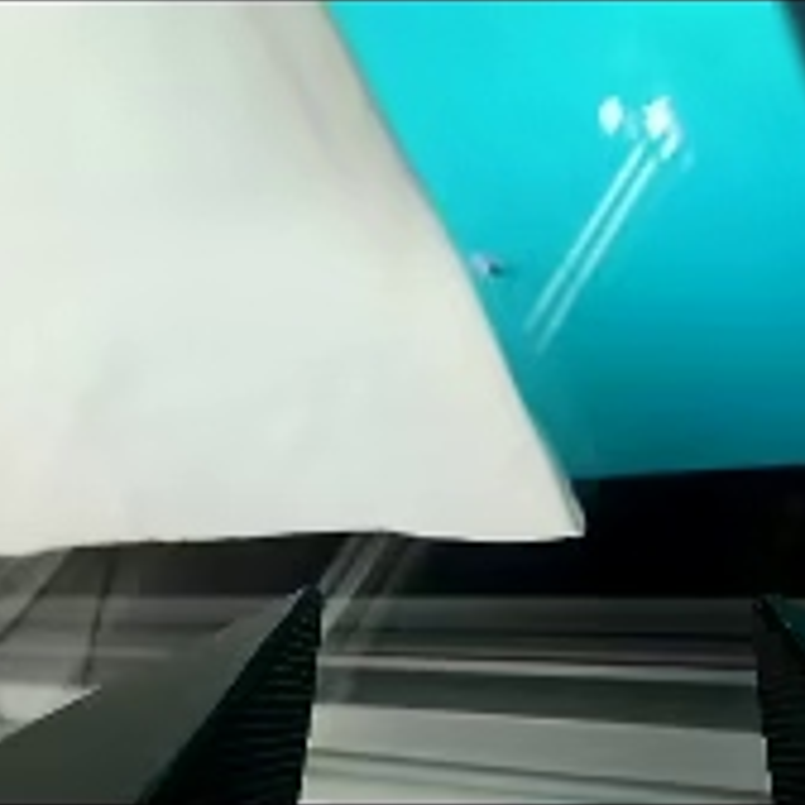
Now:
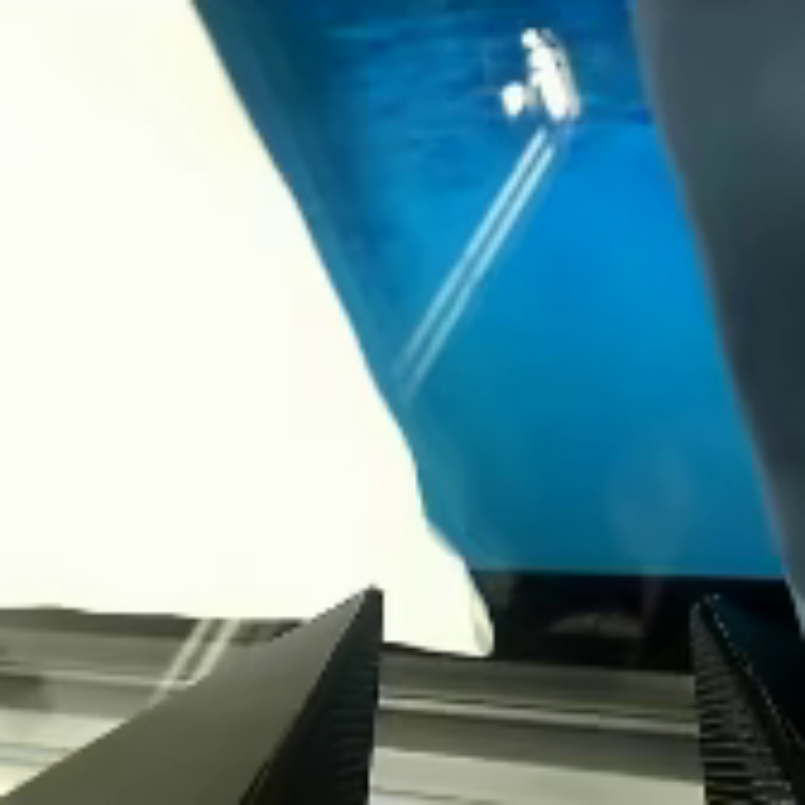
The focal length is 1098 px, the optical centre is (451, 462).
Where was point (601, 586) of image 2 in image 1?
[706, 481]
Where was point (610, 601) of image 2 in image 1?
[719, 500]
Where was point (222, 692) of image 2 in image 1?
on the gripper
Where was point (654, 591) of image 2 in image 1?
[774, 482]
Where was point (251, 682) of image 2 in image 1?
on the gripper
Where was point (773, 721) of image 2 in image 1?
on the gripper
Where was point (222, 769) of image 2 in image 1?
on the gripper
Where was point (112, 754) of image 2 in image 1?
on the gripper
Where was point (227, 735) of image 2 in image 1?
on the gripper
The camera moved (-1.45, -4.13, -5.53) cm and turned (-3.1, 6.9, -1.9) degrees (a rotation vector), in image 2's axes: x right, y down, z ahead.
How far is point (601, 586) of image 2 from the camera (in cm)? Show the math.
Same point in image 1: (706, 481)
Lens distortion: small
Corrected for the turn = (706, 481) rotated by (3.1, -6.9, 1.9) degrees = (570, 428)
Parallax in y = 428 - 586 = -158 px
Pixels from centre = 428 - 462 = -34 px
Depth = (focal length * move down - pixels from centre * move ahead) / parallax = (1098 * (-4.13) - (-34) * (-5.53)) / (-158) = (-4534.74 - 188.02) / (-158) = -4722.76 / (-158) = 29.9 cm
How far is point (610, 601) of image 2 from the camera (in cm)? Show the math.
Same point in image 1: (719, 500)
Lens distortion: small
Corrected for the turn = (719, 500) rotated by (3.1, -6.9, 1.9) degrees = (582, 447)
Parallax in y = 447 - 601 = -154 px
Pixels from centre = 447 - 462 = -15 px
Depth = (focal length * move down - pixels from centre * move ahead) / parallax = (1098 * (-4.13) - (-15) * (-5.53)) / (-154) = (-4534.74 - 82.95) / (-154) = -4617.69 / (-154) = 30.0 cm
